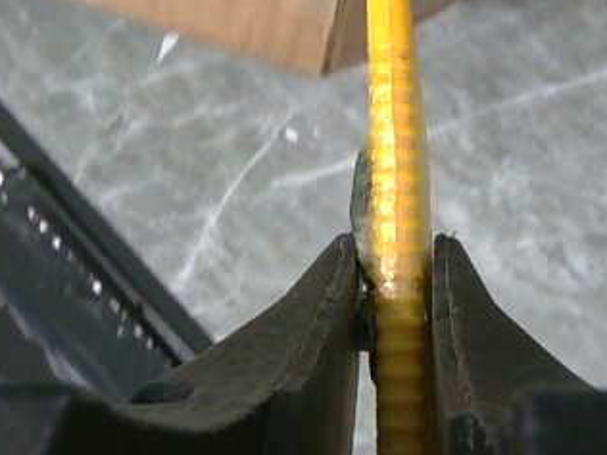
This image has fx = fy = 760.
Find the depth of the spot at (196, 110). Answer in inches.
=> 17.4 inches.
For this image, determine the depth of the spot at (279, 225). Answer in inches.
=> 17.5 inches.
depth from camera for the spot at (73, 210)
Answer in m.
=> 0.503 meters.
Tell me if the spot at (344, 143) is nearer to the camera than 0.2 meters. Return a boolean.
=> False
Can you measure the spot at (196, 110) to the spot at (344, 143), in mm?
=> 91 millimeters.
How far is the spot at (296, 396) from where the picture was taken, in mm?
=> 75 millimeters.
